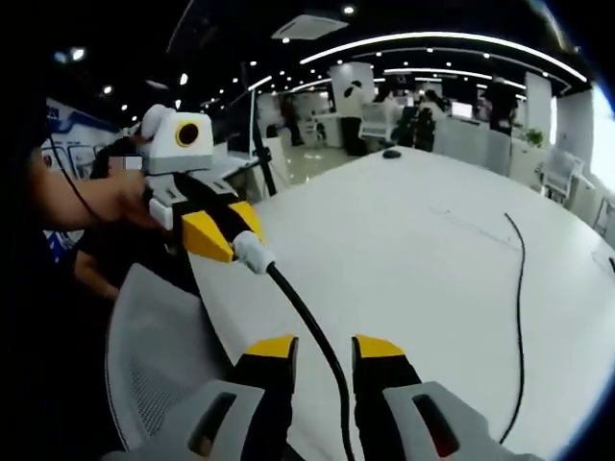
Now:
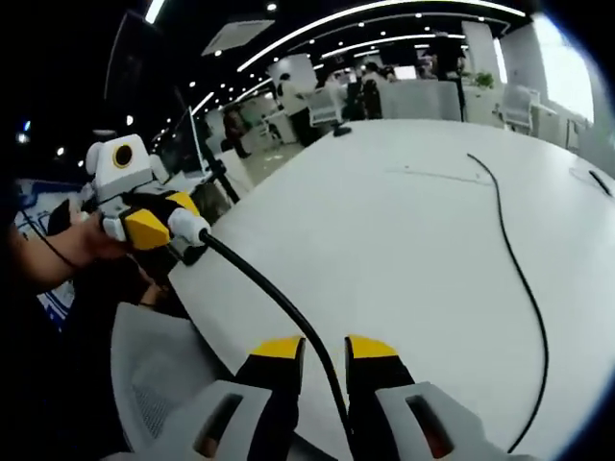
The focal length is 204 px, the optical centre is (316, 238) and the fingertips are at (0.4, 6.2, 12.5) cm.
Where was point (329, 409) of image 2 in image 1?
[316, 409]
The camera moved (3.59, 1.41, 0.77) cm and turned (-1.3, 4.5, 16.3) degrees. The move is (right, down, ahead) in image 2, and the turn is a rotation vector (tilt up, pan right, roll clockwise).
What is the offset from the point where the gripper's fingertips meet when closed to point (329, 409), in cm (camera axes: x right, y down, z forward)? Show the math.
Same point in image 1: (316, 409)
Lens distortion: too large to triangulate
Estimated depth ≈ 17.5 cm
Right of the camera ≈ 1.5 cm
Down from the camera ≈ 19.9 cm
Offset = (right, down, depth) - fingertips = (1.5, 19.9, 17.5) - (0.4, 6.2, 12.5) = (1.1, 13.7, 5.0) cm
Would closing now pinch that exact spot? no
